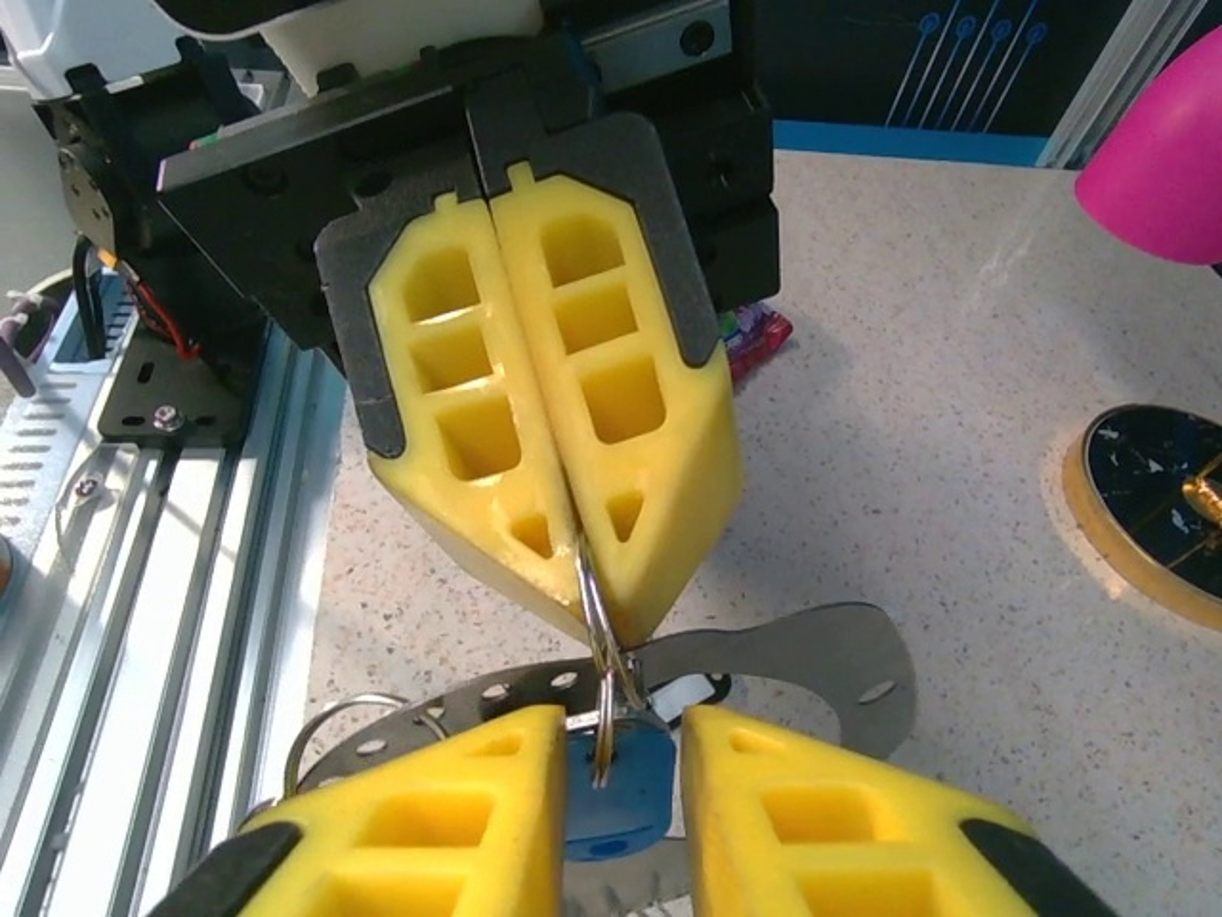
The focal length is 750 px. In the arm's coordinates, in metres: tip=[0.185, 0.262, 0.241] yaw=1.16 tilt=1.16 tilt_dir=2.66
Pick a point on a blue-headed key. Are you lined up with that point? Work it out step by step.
Blue-headed key: at (621, 812)
Spot straight below the gripper: (616, 763)
Error right in the image ≈ 0.003 m
Error up in the image ≈ -0.003 m
Image right, in the arm's axes = (cos(yaw), sin(yaw)) = (cos(1.16), sin(1.16)) = (0.399, 0.917)
Image up, in the arm's axes = (-sin(yaw), cos(yaw)) = (-0.917, 0.399)
Move = error right × image right + error up × image up = 0.003 × (0.399, 0.917) + (-0.003) × (-0.917, 0.399) = (0.004, 0.002) m
New position = tip + move = (0.185, 0.262) + (0.004, 0.002) = (0.189, 0.264) m
Length of the move = √(0.004² + 0.002²) = 0.004 m
Lined up (within 0.02 m)? 0.004 < 0.02, so yes
